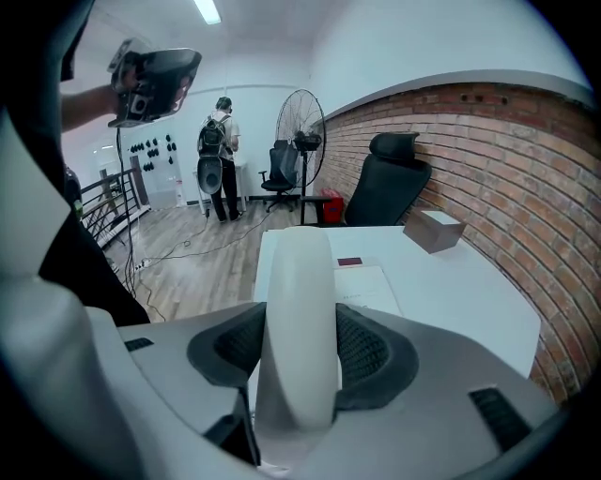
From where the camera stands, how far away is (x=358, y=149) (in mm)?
1180

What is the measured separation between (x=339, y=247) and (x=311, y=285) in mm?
291

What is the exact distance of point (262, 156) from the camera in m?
2.397

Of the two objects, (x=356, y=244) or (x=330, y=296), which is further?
(x=356, y=244)

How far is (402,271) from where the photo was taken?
11.89 inches

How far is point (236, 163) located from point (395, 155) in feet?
8.384

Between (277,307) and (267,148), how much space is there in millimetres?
2881

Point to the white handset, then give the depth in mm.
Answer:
(299, 308), 88 mm

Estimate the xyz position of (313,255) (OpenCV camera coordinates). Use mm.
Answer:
(8, 13, 107)

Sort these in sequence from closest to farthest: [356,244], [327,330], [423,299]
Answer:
[327,330] → [423,299] → [356,244]

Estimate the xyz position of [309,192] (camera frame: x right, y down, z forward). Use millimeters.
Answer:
(143, -912, 2797)

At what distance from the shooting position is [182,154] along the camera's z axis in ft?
6.831

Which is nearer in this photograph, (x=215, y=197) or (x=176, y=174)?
(x=215, y=197)

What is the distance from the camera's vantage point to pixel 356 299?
0.174 metres

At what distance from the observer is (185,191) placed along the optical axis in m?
2.445

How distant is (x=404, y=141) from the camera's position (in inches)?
21.99

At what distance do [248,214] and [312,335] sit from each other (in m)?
2.415

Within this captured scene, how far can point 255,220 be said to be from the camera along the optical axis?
82.76 inches
